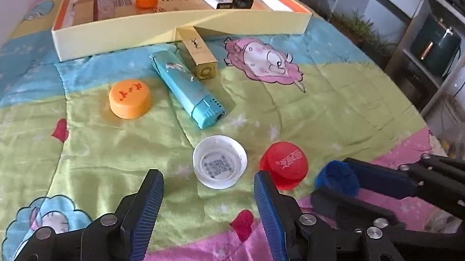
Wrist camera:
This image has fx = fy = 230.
1. An arrow in the image starts at the white cap at (219, 158) and ends at the small orange cap at (128, 96). Ignoring vertical movement, which way does it point, left or right?
a: left b: right
a
2. After turning the image 90 degrees clockwise, is the small orange cap at (128, 96) above or below the white cap at (219, 158)?
a: above b: below
a
3. Plotting raw top-origin pixel (x, y) centers on a standard y-up chart, which point sits nearer the chart's bottom, the white cap at (219, 158) or the small orange cap at (128, 96)?
a: the white cap b: the small orange cap
b
